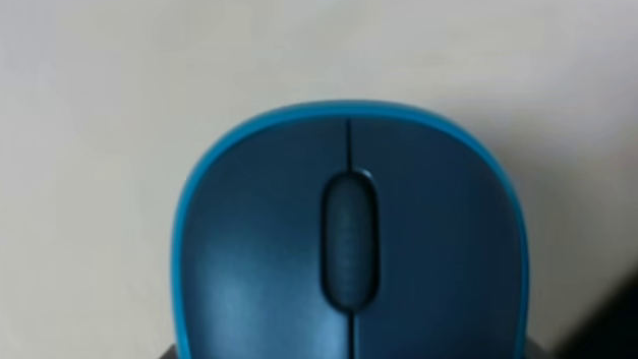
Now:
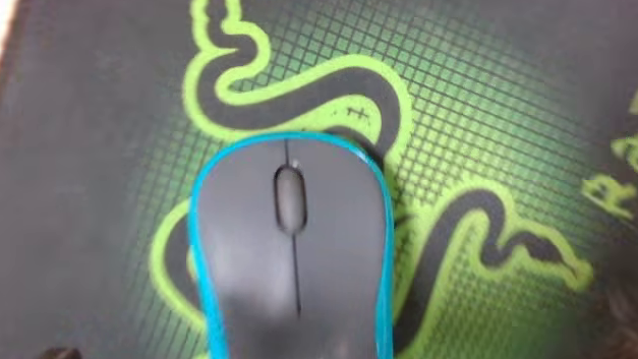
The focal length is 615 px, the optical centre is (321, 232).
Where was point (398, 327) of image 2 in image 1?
out of view
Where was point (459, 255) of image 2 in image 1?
out of view
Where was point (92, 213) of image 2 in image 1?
out of view
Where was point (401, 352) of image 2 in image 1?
out of view
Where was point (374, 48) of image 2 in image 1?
out of view
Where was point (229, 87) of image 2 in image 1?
out of view
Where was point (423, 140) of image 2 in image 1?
out of view
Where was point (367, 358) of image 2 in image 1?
out of view
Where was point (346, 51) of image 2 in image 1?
out of view
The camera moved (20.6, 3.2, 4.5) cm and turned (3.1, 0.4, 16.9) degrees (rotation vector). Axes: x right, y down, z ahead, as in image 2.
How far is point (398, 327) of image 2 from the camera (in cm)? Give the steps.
Same point in image 1: out of view, so can't triangulate
Depth ~ 20.1 cm
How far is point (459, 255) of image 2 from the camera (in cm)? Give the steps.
Same point in image 1: out of view, so can't triangulate
Depth ~ 19.7 cm
